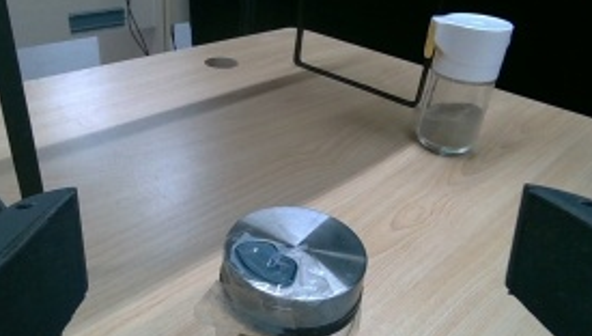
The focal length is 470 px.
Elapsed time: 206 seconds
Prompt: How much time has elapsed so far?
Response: 206 seconds

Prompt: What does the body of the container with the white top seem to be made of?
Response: Clear glass or plastic

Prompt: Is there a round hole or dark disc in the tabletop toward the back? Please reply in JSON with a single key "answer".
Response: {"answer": "yes"}

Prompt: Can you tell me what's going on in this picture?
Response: A robot's gripper is poised over a wood-patterned table holding two lidded containers, one close by and one farther back.

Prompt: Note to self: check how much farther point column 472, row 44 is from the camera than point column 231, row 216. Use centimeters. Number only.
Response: 13

